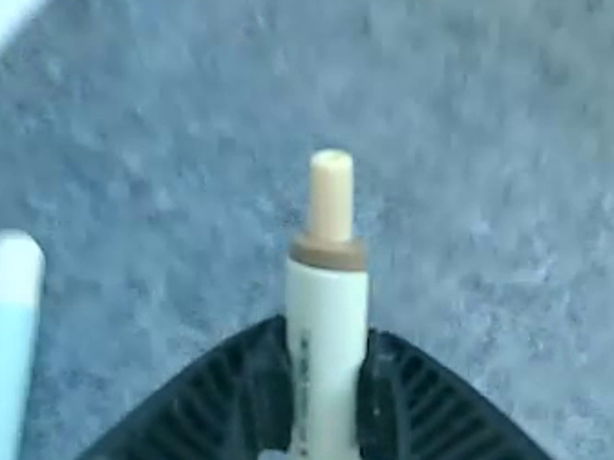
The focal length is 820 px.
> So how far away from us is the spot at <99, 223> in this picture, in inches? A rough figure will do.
8
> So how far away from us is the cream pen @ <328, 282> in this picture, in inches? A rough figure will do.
5
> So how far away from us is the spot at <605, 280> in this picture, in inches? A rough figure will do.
7
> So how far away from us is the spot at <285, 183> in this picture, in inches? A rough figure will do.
8
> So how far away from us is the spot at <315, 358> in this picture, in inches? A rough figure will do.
5
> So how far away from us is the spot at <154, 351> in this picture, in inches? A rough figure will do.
7
